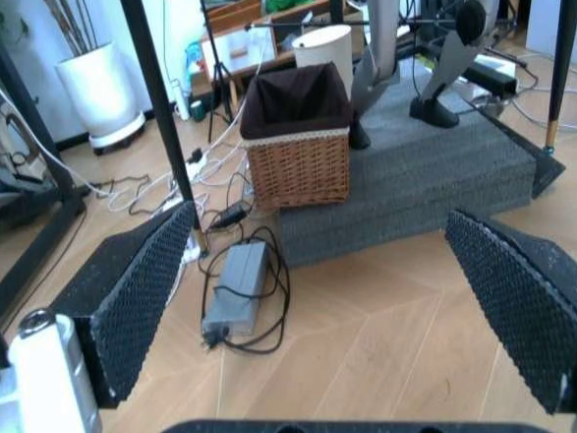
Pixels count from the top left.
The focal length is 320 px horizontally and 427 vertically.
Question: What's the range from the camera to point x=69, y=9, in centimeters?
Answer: Depth: 215.0 cm.

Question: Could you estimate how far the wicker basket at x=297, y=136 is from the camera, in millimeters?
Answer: The camera is 913 mm from the wicker basket at x=297, y=136.

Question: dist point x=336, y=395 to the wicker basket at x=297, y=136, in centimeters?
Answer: About 51.5 cm.

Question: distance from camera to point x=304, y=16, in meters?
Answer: 2.155 m, roughly.

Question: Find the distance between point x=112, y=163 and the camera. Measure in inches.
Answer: Roughly 85.4 in.

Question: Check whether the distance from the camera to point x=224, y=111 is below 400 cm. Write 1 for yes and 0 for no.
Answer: 1

